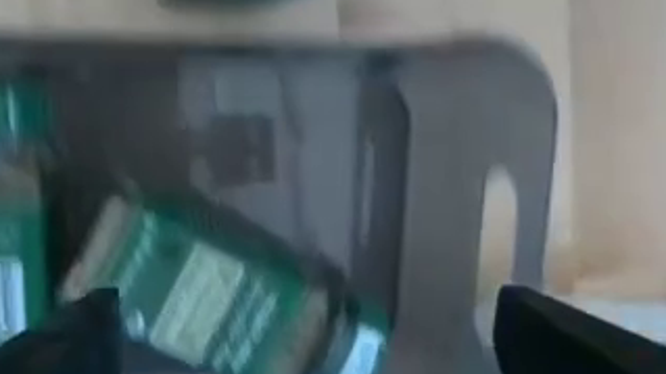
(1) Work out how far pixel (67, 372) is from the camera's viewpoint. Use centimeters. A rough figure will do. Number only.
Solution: 7
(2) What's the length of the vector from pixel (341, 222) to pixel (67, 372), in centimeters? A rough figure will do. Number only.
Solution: 20
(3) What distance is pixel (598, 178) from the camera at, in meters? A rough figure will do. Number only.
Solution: 0.30
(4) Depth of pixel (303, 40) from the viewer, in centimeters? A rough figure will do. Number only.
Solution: 25
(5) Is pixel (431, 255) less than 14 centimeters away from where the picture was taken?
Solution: No.
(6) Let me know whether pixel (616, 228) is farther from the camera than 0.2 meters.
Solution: Yes.
